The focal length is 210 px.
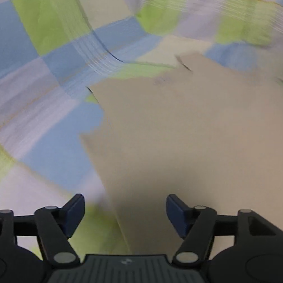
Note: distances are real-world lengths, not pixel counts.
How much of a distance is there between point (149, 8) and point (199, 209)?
66.1 centimetres

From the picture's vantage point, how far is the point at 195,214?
100 millimetres

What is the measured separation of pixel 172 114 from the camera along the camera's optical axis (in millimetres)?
303

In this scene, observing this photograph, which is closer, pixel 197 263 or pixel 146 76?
pixel 197 263

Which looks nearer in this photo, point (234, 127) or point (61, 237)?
point (61, 237)

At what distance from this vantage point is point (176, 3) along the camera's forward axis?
53.1cm

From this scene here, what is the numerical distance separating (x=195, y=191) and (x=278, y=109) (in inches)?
7.83

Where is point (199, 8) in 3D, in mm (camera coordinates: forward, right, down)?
(503, 175, -386)

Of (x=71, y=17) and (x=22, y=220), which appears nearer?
(x=22, y=220)

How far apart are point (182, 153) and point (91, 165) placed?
11.5 centimetres

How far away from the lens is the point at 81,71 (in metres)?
0.434

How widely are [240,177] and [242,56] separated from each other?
1.101 ft

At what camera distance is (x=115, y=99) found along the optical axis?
37.0 centimetres

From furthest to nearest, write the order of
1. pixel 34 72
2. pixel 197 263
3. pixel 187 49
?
pixel 187 49
pixel 34 72
pixel 197 263

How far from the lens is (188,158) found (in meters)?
0.236

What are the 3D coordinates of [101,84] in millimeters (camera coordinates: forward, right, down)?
(425, -82, -120)

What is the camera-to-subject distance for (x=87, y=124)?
1.083 ft

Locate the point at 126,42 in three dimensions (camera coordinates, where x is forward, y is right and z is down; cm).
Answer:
(53.8, -4.0, -27.7)

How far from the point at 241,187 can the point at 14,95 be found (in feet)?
1.216

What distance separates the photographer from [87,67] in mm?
448

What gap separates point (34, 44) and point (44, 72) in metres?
0.065

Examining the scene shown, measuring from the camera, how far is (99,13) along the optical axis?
0.474 m

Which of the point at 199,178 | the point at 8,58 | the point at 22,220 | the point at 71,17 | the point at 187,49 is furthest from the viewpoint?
the point at 187,49
